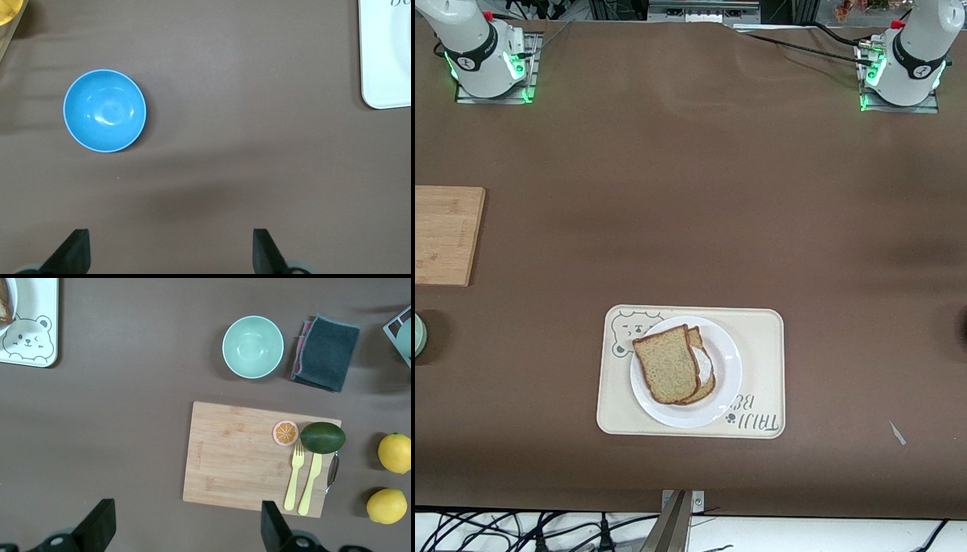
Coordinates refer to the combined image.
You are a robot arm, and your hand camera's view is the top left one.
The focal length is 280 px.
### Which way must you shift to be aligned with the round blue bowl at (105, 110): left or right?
left

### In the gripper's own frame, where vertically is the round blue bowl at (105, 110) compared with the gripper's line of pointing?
69 mm up

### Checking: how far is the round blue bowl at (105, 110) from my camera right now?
486 mm

